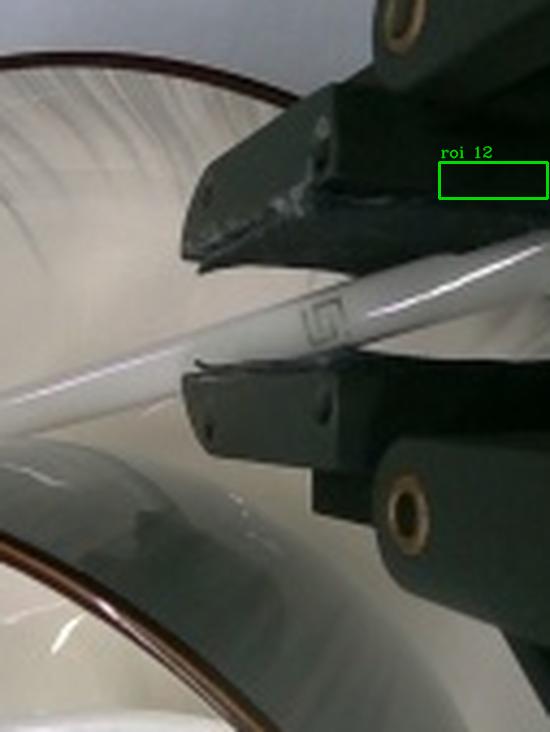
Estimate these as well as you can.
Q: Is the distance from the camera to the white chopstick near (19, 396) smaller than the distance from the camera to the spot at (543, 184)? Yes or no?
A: No.
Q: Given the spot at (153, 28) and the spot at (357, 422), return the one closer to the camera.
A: spot at (357, 422)
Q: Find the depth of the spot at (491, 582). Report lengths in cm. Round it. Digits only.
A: 6
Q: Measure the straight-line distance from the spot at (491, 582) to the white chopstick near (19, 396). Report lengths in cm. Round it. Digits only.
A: 8
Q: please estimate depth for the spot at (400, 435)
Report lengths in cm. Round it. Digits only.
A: 8
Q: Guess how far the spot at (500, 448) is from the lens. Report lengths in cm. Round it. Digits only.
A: 6
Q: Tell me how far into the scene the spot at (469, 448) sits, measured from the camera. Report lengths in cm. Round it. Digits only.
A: 6
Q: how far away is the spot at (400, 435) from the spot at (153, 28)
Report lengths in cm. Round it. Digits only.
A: 9
